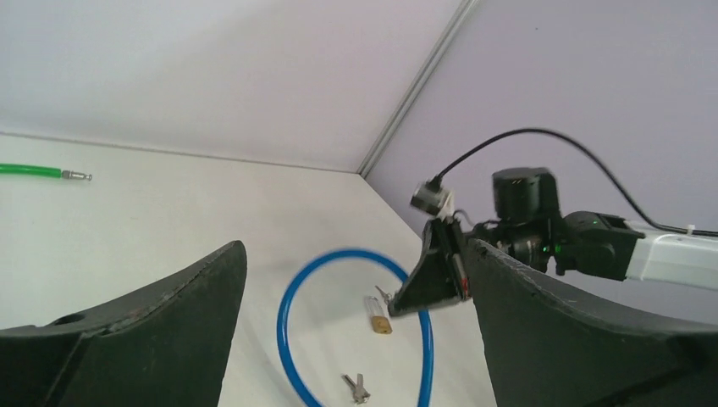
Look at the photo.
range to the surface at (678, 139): 68.2 centimeters.
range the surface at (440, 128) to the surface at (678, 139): 50.2 centimeters.
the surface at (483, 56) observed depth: 92.0 centimeters.
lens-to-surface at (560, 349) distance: 7.9 centimeters.
